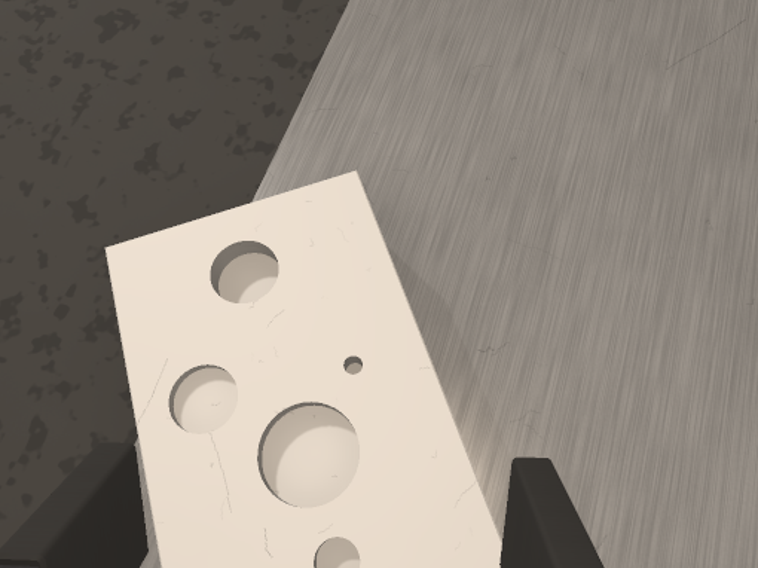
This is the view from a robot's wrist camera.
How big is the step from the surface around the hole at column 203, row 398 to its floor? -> Roughly 4 millimeters.
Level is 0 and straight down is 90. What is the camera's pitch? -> Roughly 66 degrees.
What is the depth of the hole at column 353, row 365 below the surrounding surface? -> Roughly 8 millimeters.
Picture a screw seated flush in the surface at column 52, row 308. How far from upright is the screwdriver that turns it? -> Roughly 0 degrees.
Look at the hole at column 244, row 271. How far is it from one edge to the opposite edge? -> Roughly 21 millimeters.
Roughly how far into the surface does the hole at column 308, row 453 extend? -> Roughly 5 millimeters.
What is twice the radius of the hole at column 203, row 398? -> Roughly 20 millimeters.
